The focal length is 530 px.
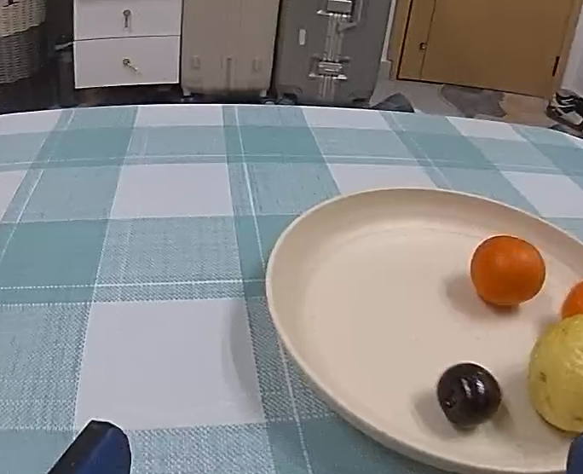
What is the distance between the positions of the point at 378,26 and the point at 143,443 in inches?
63.24

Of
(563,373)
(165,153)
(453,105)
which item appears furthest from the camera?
(453,105)

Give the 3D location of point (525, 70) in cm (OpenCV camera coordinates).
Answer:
(109.9, -82.1, 225.2)

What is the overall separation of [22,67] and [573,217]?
1618mm

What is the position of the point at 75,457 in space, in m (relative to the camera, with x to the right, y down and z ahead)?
(-0.044, 0.043, 0.091)

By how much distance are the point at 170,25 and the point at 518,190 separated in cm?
138.3

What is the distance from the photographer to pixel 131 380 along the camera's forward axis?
20.6cm

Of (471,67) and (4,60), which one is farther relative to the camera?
(471,67)

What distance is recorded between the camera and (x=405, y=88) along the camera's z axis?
212.6 cm

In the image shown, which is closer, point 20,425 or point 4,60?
point 20,425

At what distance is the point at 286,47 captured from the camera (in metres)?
1.587

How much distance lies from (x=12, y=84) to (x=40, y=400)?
5.228 ft

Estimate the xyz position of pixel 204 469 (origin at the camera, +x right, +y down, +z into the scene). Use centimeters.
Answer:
(-3.3, 8.3, 17.5)

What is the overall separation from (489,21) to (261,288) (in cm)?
226.8

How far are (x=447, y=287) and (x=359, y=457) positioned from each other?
0.383ft

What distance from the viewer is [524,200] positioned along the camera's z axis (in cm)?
37.7

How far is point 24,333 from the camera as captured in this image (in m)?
0.220

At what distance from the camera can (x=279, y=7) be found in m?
1.520

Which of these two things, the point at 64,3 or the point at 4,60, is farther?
the point at 64,3

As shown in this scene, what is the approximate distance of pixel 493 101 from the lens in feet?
7.059

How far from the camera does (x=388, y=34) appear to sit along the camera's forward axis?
2.099 meters

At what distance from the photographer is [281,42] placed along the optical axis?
157.9cm

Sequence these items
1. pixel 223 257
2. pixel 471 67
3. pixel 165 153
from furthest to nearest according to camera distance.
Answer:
pixel 471 67 → pixel 165 153 → pixel 223 257
